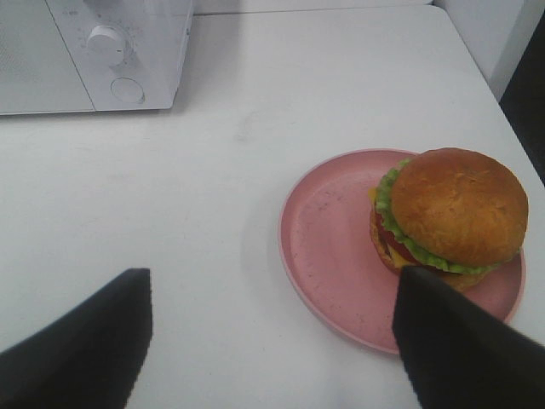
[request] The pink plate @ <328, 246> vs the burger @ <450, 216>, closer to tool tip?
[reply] The burger
